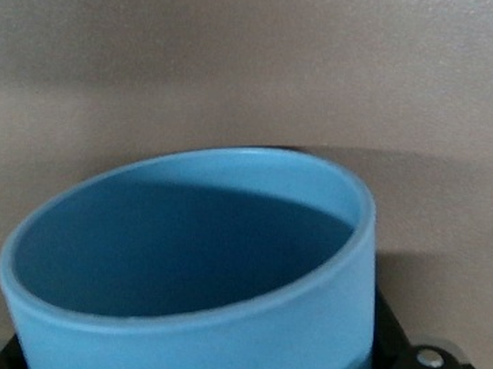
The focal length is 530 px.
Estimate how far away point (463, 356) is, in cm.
16.4
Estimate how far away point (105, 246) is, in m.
0.140
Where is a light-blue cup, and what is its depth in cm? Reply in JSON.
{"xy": [189, 289], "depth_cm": 15.2}
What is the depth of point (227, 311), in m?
0.086
